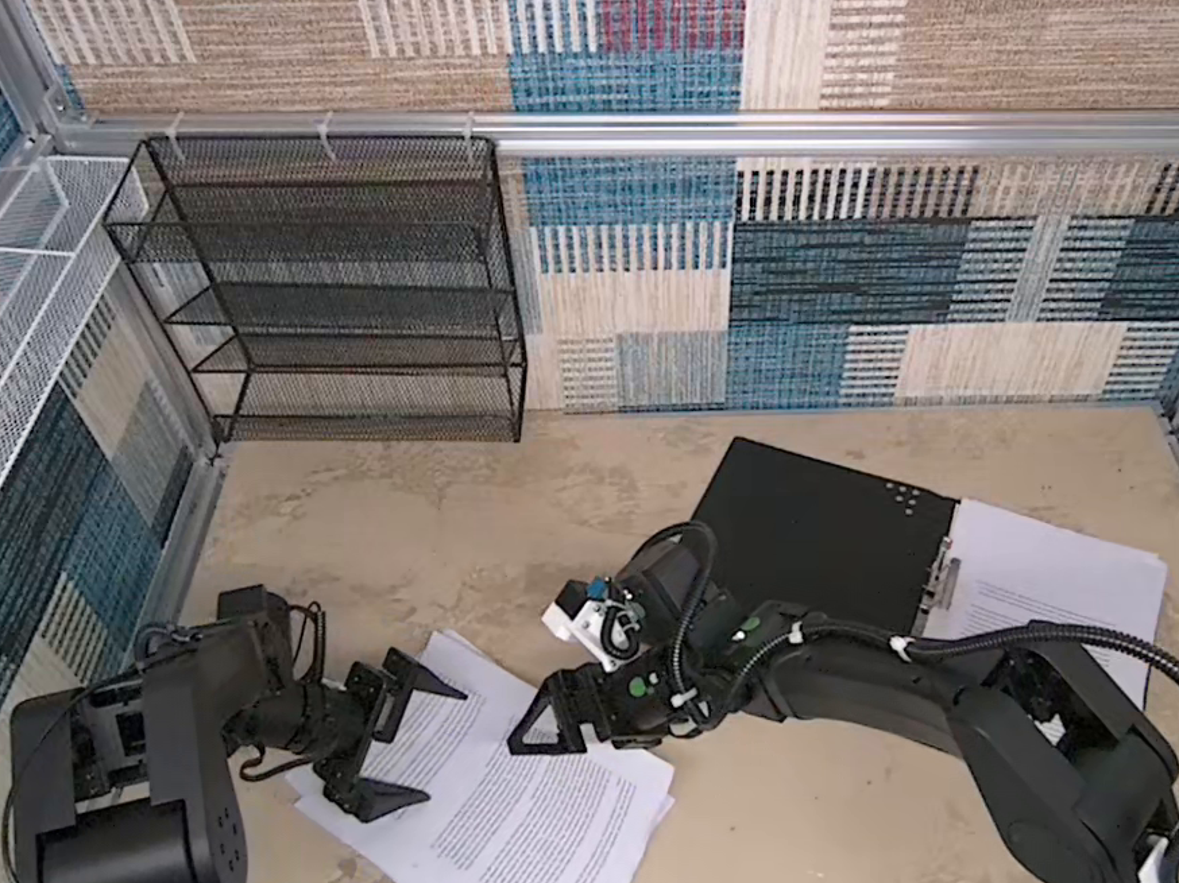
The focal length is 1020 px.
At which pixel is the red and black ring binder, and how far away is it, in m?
(846, 545), 1.114 m
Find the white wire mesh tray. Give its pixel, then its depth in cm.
(62, 233), 91.6 cm
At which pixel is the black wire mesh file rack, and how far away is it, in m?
(320, 289), 1.129 m
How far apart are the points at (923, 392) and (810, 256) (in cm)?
25.6
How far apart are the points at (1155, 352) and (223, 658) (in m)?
1.075
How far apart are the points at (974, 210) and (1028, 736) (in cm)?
69.9
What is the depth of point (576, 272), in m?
1.121
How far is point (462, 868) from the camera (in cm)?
89.1
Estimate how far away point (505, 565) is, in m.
1.107
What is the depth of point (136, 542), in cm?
112.8
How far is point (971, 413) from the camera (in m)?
1.246
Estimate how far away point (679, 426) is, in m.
1.230
